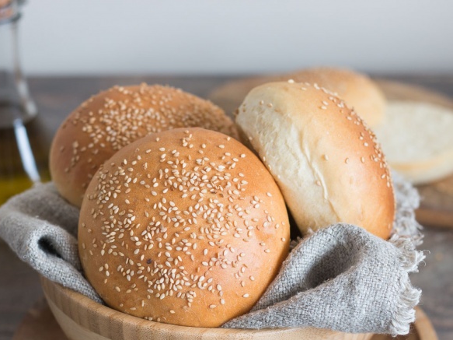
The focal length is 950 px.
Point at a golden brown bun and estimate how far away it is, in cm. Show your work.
Location: (183, 229)
Endpoints: (79, 240), (287, 218)
Apparent size = √((287 − 79)² + (240 − 218)²) = 209 px
True size ≈ 10.6 cm
Depth = focal length × true size / apparent size = 950 × 10.6 / 209 = 48.2 cm
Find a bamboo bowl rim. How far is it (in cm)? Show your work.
Location: (172, 334)
Endpoints: (51, 308), (368, 334)
Apparent size = √((368 − 51)² + (334 − 308)²) = 318 px
True size ≈ 15.6 cm
Depth = focal length × true size / apparent size = 950 × 15.6 / 318 = 46.6 cm
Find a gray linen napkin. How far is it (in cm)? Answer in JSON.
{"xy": [295, 296], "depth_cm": 46.4}
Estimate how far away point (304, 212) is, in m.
0.504
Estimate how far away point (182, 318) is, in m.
0.473
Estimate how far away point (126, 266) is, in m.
0.479
